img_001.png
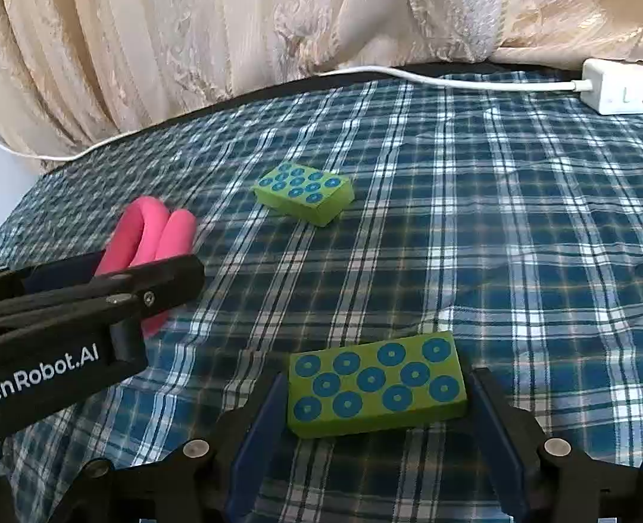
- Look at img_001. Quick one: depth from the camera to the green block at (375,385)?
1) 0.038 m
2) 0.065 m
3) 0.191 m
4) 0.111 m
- 4) 0.111 m
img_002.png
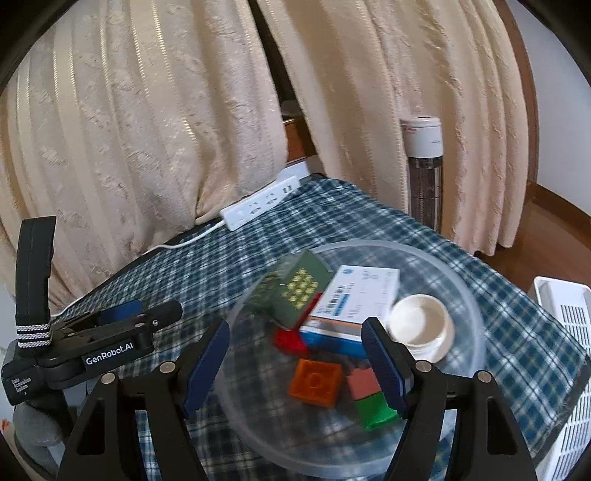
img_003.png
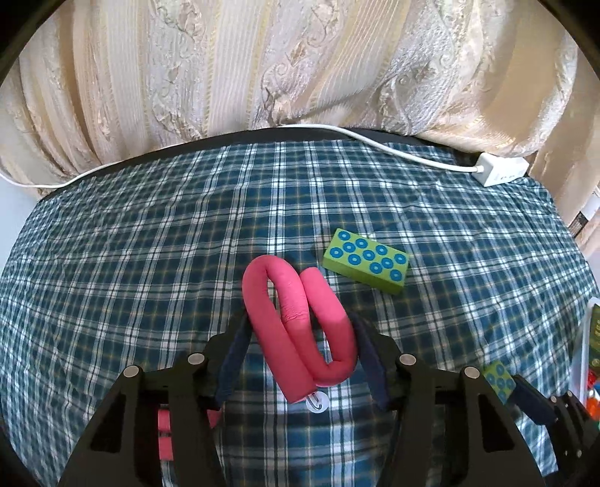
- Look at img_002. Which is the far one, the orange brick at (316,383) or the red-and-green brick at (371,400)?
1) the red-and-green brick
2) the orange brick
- 2) the orange brick
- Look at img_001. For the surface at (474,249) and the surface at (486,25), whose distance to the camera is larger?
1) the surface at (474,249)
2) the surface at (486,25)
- 2) the surface at (486,25)
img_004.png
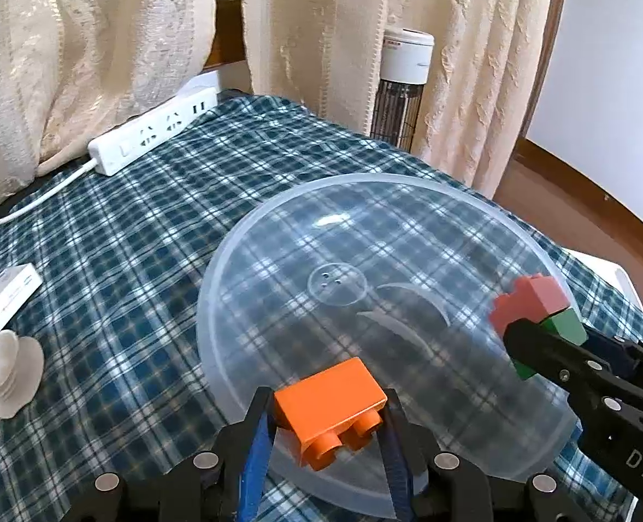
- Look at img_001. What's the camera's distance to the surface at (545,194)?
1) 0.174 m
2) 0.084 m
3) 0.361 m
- 1) 0.174 m
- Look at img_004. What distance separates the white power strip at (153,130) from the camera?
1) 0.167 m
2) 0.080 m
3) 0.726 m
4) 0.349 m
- 4) 0.349 m
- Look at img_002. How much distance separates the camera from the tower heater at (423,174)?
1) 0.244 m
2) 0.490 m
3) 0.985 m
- 2) 0.490 m
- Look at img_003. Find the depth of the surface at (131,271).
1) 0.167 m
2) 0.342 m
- 1) 0.167 m
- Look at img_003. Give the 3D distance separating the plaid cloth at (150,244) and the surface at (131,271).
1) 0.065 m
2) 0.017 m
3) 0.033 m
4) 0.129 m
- 3) 0.033 m
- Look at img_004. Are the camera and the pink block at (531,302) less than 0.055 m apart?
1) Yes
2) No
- 2) No
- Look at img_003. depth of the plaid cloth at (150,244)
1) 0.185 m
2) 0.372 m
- 1) 0.185 m
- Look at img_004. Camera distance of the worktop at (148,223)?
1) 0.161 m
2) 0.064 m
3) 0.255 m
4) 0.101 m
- 3) 0.255 m
